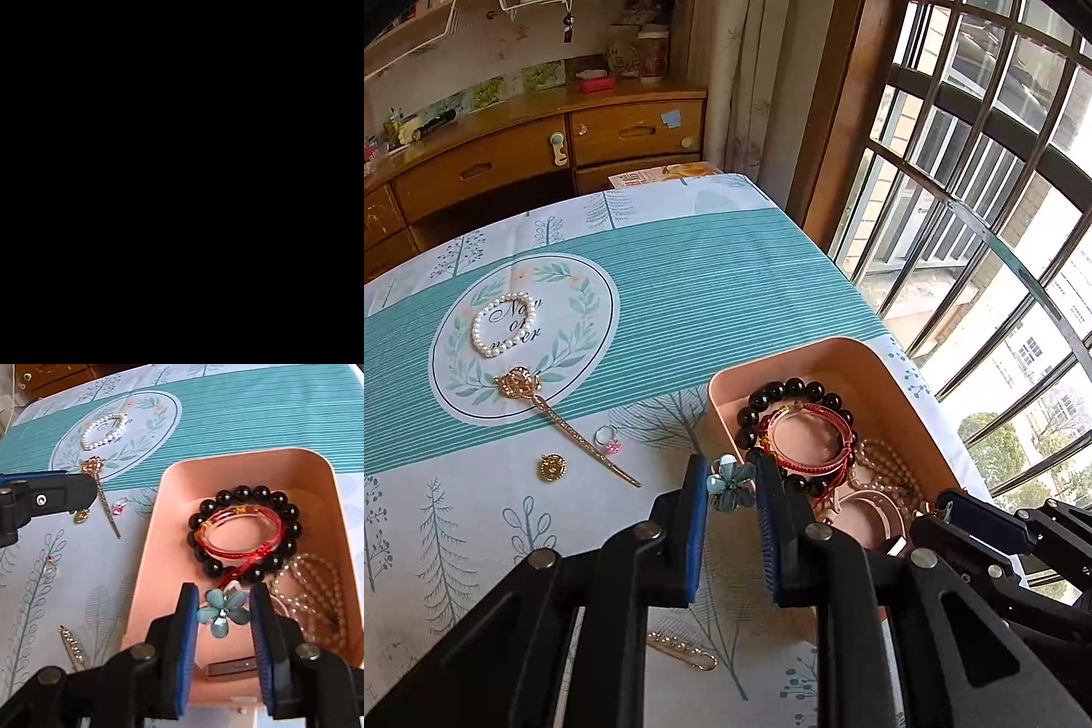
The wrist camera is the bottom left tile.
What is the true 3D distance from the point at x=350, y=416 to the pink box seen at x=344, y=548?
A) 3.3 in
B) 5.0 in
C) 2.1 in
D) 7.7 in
D

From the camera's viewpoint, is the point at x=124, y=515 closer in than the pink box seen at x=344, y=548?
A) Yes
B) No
B

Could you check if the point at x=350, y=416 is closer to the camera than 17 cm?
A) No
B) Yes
A

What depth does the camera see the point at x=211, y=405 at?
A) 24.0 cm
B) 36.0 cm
B

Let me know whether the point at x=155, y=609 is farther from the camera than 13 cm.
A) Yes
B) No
A

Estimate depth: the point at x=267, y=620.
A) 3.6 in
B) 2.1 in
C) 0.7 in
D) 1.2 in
A

